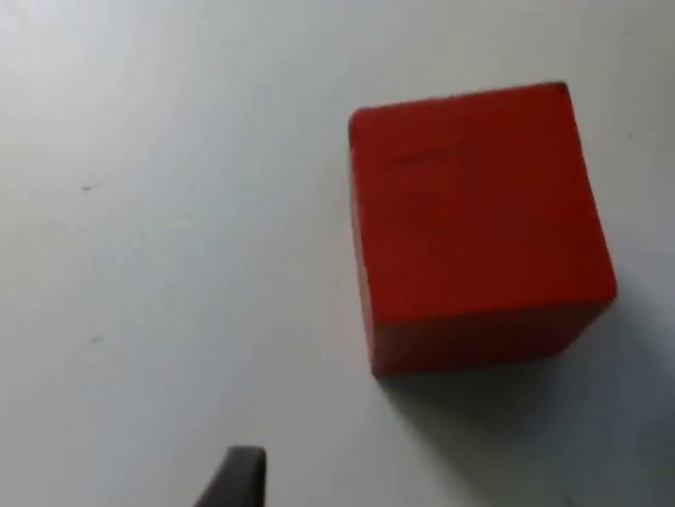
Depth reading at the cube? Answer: 149 millimeters
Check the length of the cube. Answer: 68 millimeters
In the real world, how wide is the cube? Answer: 49 millimeters
